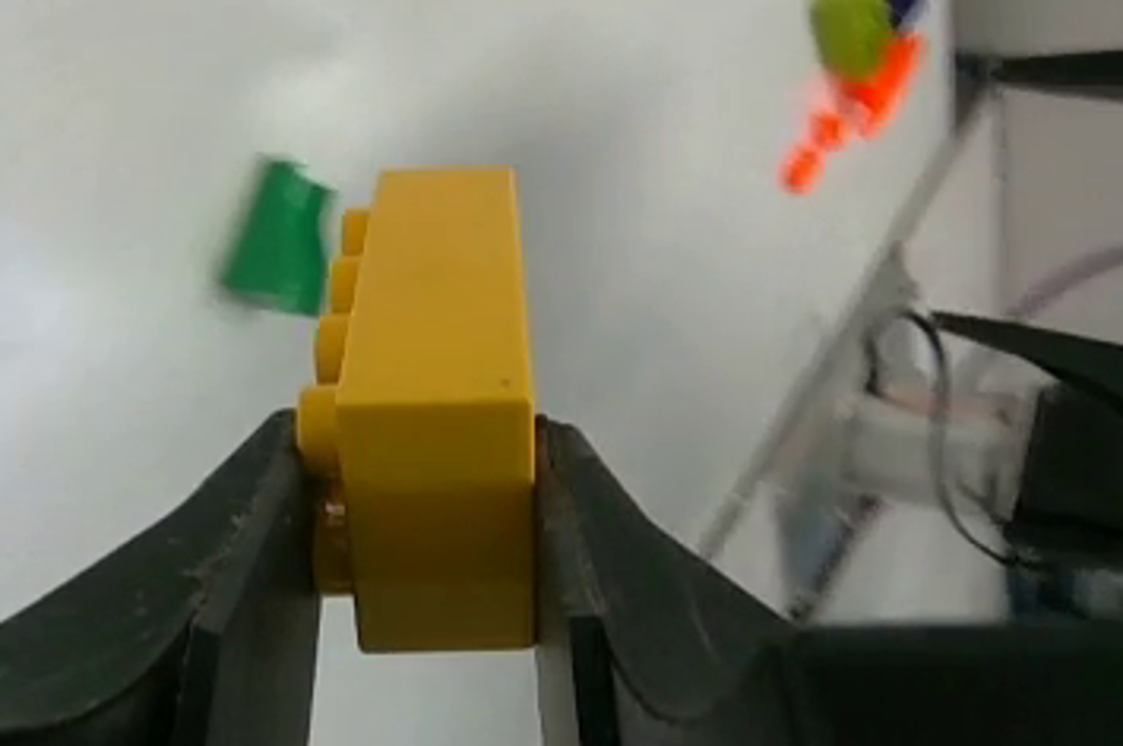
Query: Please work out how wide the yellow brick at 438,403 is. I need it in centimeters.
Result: 1.9 cm.
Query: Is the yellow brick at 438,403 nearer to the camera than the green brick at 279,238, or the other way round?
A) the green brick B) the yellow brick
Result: B
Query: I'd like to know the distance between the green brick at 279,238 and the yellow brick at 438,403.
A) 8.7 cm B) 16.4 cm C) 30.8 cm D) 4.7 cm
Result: B
